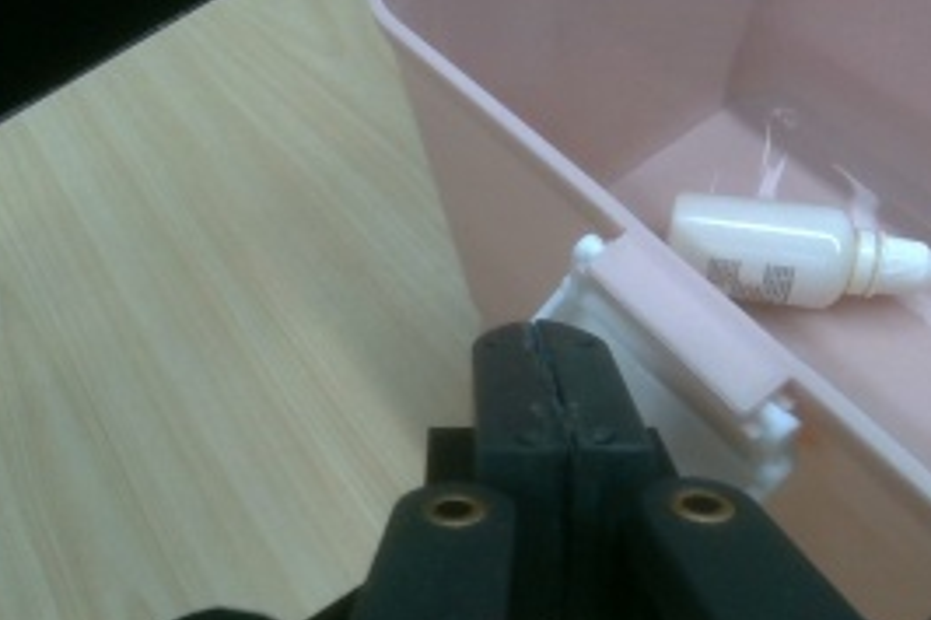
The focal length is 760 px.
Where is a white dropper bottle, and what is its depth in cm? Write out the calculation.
Pixel: (782, 253)
Edge pixels: (810, 307), (820, 209)
Apparent size = √((820 - 810)² + (307 - 209)²) = 99 px
Actual size ≈ 2.9 cm
Distance from the camera = focal length × actual size / apparent size = 760 × 2.9 / 99 = 22.3 cm
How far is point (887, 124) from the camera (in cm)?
26.0
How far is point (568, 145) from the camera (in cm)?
25.2
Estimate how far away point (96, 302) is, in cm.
29.1
